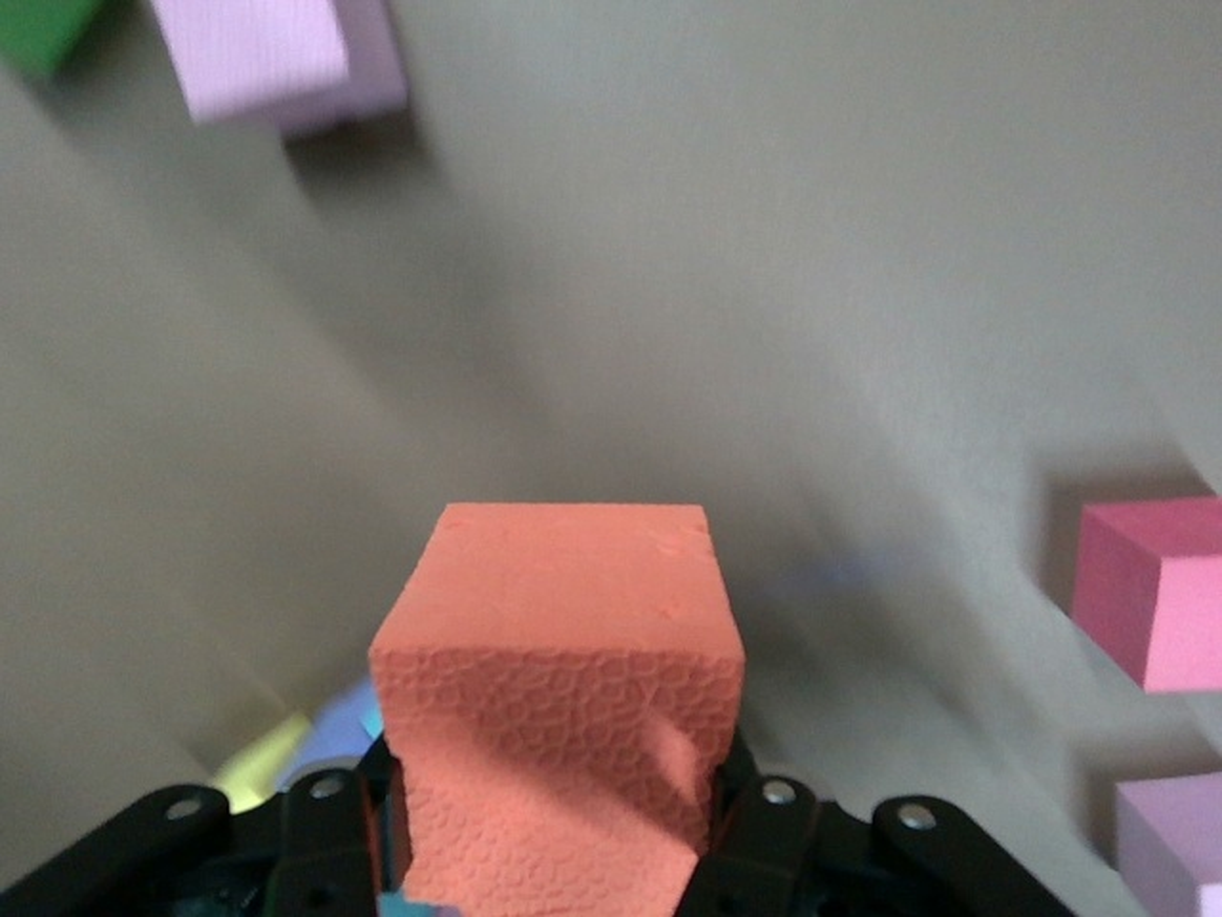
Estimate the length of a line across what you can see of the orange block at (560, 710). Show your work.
Real size ≈ 5.9 cm
Edge pixels: (382, 710), (737, 710)
Size in pixels = 737 - 382 = 355 px
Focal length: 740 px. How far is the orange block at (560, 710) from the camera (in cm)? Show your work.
Depth = focal length * real size / size in pixels = 740 * 5.9 / 355 = 12.3 cm
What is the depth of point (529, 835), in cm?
13.1
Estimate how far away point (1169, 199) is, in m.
0.30
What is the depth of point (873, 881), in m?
0.10
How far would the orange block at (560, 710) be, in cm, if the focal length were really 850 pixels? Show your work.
Depth = focal length * real size / size in pixels = 850 * 5.9 / 355 = 14.1 cm
